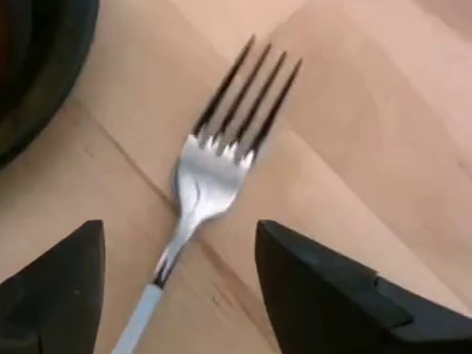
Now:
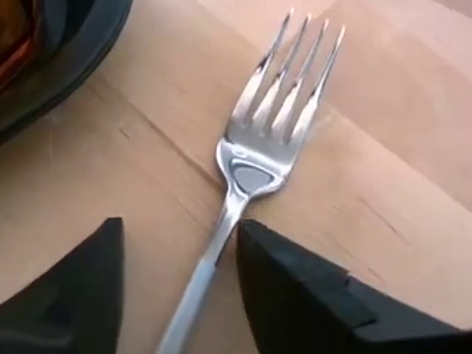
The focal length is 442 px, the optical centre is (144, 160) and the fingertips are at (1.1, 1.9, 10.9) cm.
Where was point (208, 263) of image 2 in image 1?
[155, 284]
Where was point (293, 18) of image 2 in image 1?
[257, 43]
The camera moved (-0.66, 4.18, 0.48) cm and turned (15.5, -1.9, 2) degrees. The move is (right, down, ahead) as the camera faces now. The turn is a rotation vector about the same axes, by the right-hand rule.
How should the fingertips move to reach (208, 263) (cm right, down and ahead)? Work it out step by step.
In image 1: (155, 284)
Lens distortion: small
Without the rotation = (155, 284) rotated by (-15.5, 1.9, -2) degrees = (179, 427)
Disparity in y = 427 - 263 = 164 px
Pixels from centre = 427 - 160 = 267 px
Depth = (focal length · move down - pixels from centre · move ahead) / disparity = (442 · 4.18 - 267 · 0.48) / 164 = (1847.56 - 128.16) / 164 = 1719.4 / 164 = 10.5 cm
Right of the camera = (x - centre x) · depth / focal length = (208 - 144) · 10.5 / 442 = 1.5 cm
Down from the camera = (y - centre y) · depth / focal length = (263 - 160) · 10.5 / 442 = 2.4 cm
From the fingertips = (right, down, depth) - fingertips = (1.5, 2.4, 10.5) - (1.1, 1.9, 10.9) = (0.4, 0.5, -0.4) cm
Would the fingertips close on that exact spot? yes
